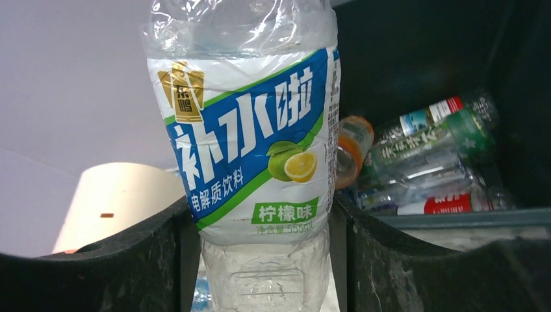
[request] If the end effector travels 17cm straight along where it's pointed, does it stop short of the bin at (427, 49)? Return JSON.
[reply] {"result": true}
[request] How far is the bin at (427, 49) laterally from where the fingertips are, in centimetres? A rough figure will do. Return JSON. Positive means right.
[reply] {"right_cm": 21}
